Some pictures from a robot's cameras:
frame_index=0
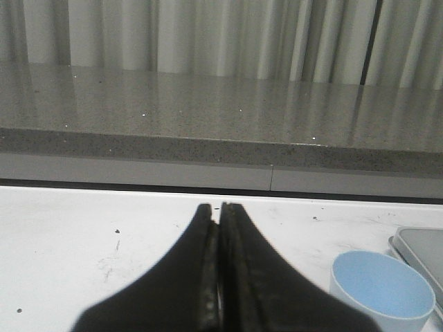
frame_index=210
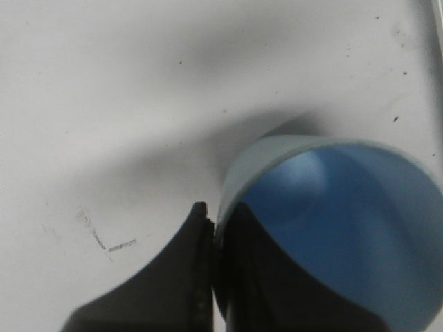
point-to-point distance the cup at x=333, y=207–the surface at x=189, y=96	9 centimeters
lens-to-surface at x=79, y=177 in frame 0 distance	55 centimeters
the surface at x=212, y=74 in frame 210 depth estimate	17 centimeters
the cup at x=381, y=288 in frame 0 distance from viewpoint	31 centimeters
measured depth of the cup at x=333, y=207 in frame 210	18 centimeters
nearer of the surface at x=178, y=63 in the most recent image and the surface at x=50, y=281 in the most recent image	the surface at x=178, y=63 in the most recent image
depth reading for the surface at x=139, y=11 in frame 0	99 centimeters
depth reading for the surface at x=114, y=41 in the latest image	17 centimeters
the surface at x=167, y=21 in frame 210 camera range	16 centimeters
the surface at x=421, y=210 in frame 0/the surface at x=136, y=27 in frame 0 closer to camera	the surface at x=421, y=210 in frame 0
